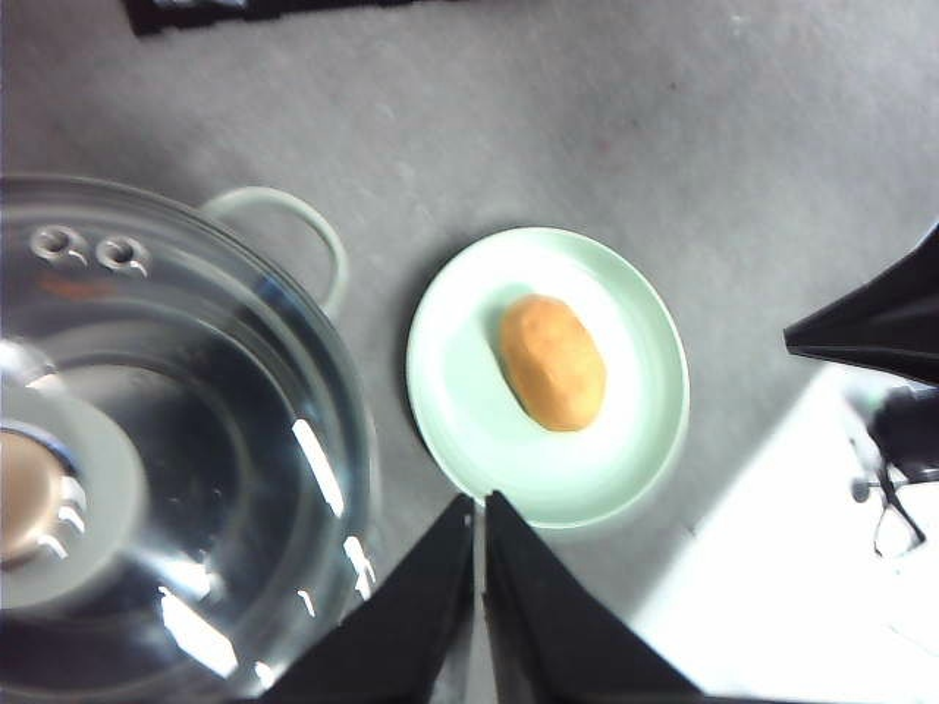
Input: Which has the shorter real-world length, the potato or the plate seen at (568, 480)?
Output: the potato
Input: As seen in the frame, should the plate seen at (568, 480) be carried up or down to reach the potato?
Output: up
